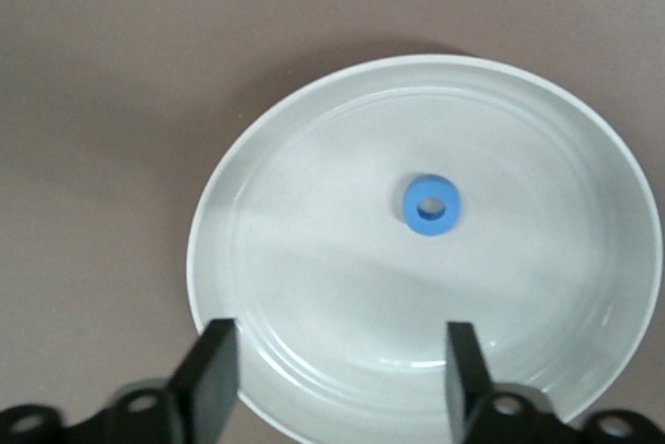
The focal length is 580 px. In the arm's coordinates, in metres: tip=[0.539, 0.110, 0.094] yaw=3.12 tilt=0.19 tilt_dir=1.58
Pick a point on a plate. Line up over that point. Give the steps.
Plate: pixel (307, 250)
Going straight down, the gripper lands at: (354, 213)
Error right in the image ≈ -0.022 m
Error up in the image ≈ -0.017 m
Image right, in the arm's axes = (cos(yaw), sin(yaw)) = (cos(3.12), sin(3.12)) = (-1.000, 0.022)
Image up, in the arm's axes = (-sin(yaw), cos(yaw)) = (-0.022, -1.000)
Move = error right × image right + error up × image up = -0.022 × (-1.000, 0.022) + (-0.017) × (-0.022, -1.000) = (0.022, 0.017) m
New position = tip + move = (0.539, 0.110) + (0.022, 0.017) = (0.561, 0.127) m
Distance to move = √(0.022² + 0.017²) = 0.028 m
Lined up already (within 0.02 m)? 0.028 ≥ 0.02, so no
